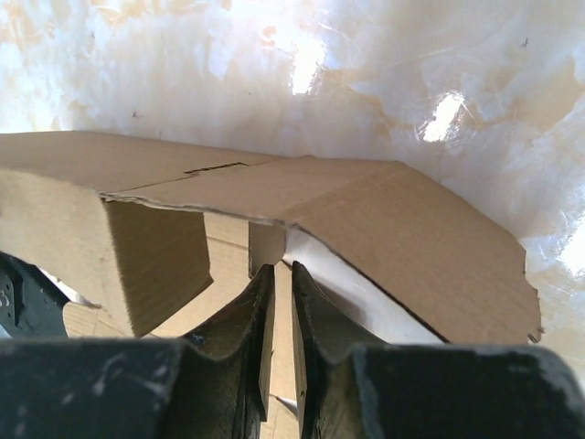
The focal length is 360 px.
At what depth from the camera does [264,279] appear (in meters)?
0.123

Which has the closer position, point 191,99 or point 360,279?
point 360,279

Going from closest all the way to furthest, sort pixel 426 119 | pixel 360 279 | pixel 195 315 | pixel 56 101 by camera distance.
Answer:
pixel 426 119 < pixel 360 279 < pixel 195 315 < pixel 56 101

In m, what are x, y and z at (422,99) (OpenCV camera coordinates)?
(0.047, -0.044, 0.128)

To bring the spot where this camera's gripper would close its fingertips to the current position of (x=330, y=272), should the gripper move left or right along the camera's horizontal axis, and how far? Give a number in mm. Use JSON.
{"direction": "right", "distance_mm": 21}

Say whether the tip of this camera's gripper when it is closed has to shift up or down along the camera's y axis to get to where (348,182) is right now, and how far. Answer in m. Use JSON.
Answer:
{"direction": "up", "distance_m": 0.032}

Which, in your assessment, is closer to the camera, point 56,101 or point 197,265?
point 197,265

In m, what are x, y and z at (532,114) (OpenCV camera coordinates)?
(0.076, -0.034, 0.113)

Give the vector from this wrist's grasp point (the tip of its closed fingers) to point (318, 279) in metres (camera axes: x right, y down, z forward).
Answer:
(0.016, 0.007, 0.024)

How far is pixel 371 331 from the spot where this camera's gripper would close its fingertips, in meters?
0.053

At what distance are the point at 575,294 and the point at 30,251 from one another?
8.04 inches

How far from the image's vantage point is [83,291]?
0.412 ft

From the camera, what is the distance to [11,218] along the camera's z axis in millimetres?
141

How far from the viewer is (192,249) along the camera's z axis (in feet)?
0.413

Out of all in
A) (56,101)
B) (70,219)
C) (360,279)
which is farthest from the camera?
(56,101)

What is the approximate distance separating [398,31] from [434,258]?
8.7 centimetres

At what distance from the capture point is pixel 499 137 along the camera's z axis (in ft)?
0.390

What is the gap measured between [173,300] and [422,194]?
3.54 inches

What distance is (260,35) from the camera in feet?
0.506

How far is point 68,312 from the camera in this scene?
302mm

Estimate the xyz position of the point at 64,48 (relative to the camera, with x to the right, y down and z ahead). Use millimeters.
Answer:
(-147, -113, 229)

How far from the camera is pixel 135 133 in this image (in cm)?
21.5

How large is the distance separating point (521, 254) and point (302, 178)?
76 millimetres

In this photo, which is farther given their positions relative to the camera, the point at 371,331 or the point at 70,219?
the point at 371,331

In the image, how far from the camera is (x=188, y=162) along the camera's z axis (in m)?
0.139

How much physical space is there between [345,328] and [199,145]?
0.136 metres

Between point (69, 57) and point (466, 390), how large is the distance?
28.1 centimetres
